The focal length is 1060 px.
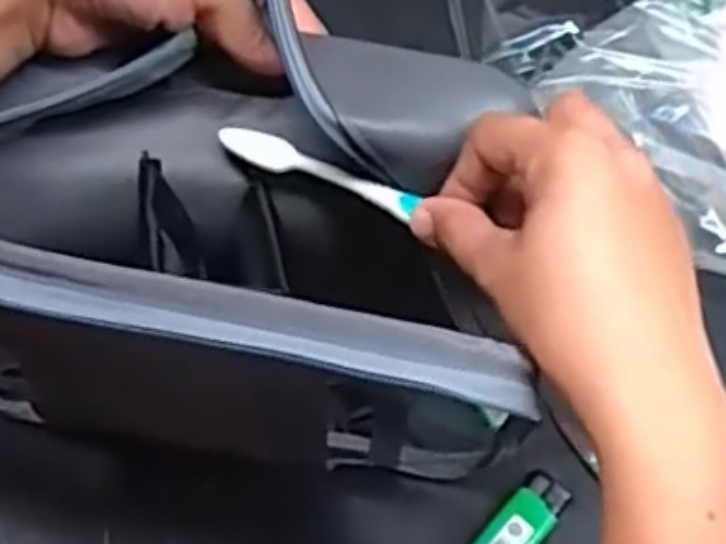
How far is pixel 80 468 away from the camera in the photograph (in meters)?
0.514

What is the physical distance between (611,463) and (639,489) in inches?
0.43

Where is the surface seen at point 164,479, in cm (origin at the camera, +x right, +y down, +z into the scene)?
(-9.6, 10.1, 51.1)

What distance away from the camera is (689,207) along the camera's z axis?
0.596 meters

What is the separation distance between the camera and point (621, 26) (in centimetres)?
64.6

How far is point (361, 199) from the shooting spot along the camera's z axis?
39.8cm

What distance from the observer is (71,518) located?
503 mm

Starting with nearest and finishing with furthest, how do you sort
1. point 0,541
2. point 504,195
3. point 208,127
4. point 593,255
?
1. point 593,255
2. point 504,195
3. point 208,127
4. point 0,541

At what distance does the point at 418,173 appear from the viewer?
1.275 feet

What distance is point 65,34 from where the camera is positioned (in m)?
0.399

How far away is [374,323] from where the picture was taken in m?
0.320

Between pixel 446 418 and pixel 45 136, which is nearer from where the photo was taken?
pixel 45 136

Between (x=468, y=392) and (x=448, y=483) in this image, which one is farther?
(x=448, y=483)

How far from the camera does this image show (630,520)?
30.1 centimetres

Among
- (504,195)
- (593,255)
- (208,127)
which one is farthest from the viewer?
(208,127)

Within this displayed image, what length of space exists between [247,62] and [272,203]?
0.054 meters

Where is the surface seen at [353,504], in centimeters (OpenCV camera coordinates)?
(-0.4, 11.2, 50.8)

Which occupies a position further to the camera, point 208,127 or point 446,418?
point 446,418

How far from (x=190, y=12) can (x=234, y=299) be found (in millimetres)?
125

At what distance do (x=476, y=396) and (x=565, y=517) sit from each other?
215mm

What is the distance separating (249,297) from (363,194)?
0.291 feet

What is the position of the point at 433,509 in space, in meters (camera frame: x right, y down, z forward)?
(0.034, 0.116, 0.510)

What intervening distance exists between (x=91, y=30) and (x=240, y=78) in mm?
58
